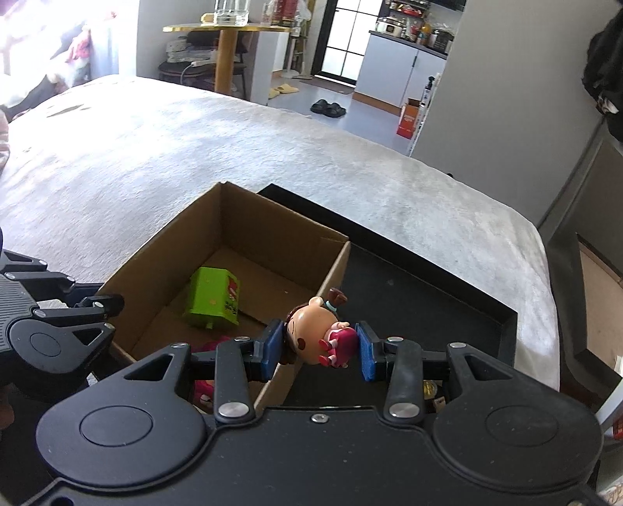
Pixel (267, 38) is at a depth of 137.4 centimetres.
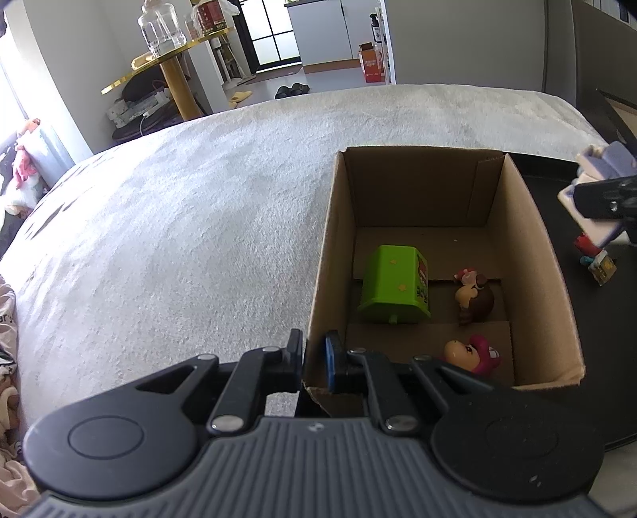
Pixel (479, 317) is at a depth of 19.1 centimetres.
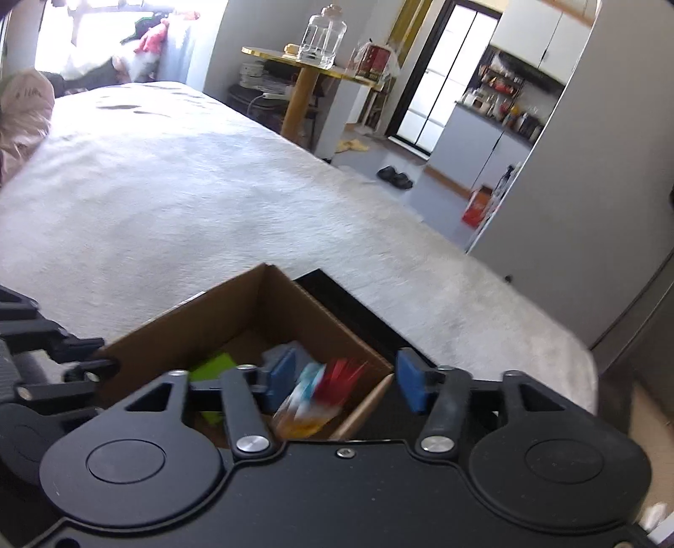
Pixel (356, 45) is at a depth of 132.4 centimetres.
